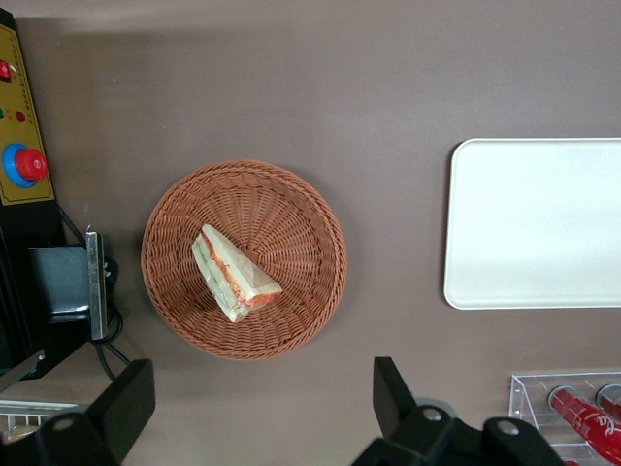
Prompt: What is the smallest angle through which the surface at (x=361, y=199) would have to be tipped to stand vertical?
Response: around 90 degrees

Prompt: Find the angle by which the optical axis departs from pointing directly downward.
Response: around 10 degrees

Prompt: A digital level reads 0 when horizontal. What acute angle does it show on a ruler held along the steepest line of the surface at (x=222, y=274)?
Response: around 42 degrees

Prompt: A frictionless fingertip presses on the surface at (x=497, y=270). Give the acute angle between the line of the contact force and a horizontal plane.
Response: around 90 degrees

